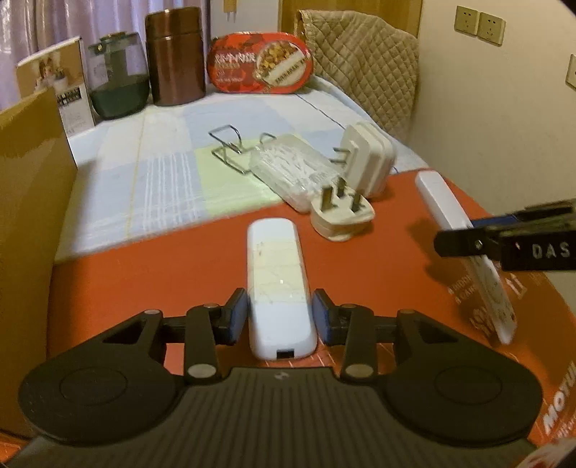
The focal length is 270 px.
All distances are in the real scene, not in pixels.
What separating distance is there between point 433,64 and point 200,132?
0.785 metres

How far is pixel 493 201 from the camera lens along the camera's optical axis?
0.629 meters

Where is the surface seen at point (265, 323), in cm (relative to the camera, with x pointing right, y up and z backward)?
(-0.9, -5.3, -14.5)

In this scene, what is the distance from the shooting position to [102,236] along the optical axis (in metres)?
0.213

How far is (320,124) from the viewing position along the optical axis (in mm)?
393

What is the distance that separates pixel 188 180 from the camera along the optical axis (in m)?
0.275

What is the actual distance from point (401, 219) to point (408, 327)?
18.8cm

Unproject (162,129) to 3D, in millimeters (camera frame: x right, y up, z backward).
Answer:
(-186, 155, -369)

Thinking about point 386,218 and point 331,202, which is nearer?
point 331,202

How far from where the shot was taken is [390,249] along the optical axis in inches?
8.61

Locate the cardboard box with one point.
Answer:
[32, 223]

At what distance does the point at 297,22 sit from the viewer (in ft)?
1.663

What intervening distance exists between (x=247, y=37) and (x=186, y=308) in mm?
500

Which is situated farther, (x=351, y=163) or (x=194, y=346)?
(x=351, y=163)

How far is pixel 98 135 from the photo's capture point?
0.366m

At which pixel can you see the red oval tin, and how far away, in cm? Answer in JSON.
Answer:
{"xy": [261, 63], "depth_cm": 45.5}

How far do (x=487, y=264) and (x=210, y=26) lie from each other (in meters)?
1.423

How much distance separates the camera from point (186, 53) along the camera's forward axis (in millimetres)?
395
